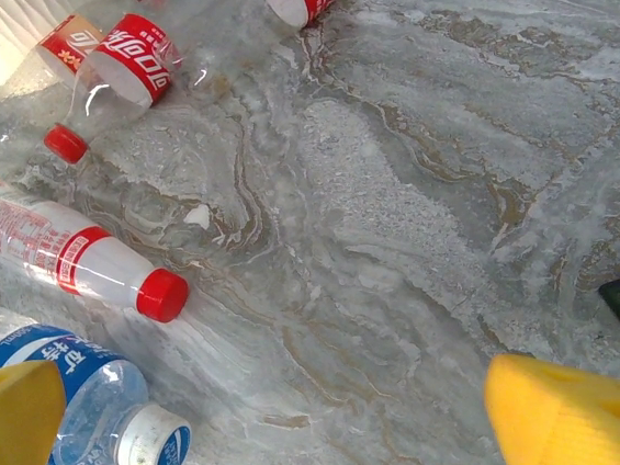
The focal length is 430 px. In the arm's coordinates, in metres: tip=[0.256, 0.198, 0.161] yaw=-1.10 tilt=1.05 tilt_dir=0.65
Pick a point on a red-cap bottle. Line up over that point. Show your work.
Red-cap bottle: at (51, 244)
Going straight down, the gripper lands at: (364, 443)
Error right in the image ≈ -0.174 m
Error up in the image ≈ 0.113 m
Image right, in the arm's axes = (cos(yaw), sin(yaw)) = (cos(-1.10), sin(-1.10)) = (0.454, -0.891)
Image up, in the arm's axes = (-sin(yaw), cos(yaw)) = (0.891, 0.454)
Move = error right · image right + error up · image up = -0.174 · (0.454, -0.891) + 0.113 · (0.891, 0.454) = (0.022, 0.206) m
Goal = tip + move = (0.256, 0.198) + (0.022, 0.206) = (0.278, 0.404) m
Distance to move = √(0.022² + 0.206²) = 0.207 m
Lined up before the move (within 0.02 m)? 0.207 ≥ 0.02, so no
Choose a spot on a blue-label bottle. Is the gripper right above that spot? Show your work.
Blue-label bottle: at (83, 394)
Going straight down, the gripper lands at: (364, 443)
Error right in the image ≈ -0.123 m
Error up in the image ≈ 0.020 m
Image right, in the arm's axes = (cos(yaw), sin(yaw)) = (cos(-1.10), sin(-1.10)) = (0.454, -0.891)
Image up, in the arm's axes = (-sin(yaw), cos(yaw)) = (0.891, 0.454)
Move = error right · image right + error up · image up = -0.123 · (0.454, -0.891) + 0.020 · (0.891, 0.454) = (-0.038, 0.119) m
Goal = tip + move = (0.256, 0.198) + (-0.038, 0.119) = (0.218, 0.317) m
Distance to move = √((-0.038)² + 0.119²) = 0.125 m
Lined up (within 0.02 m)? 0.125 ≥ 0.02, so no
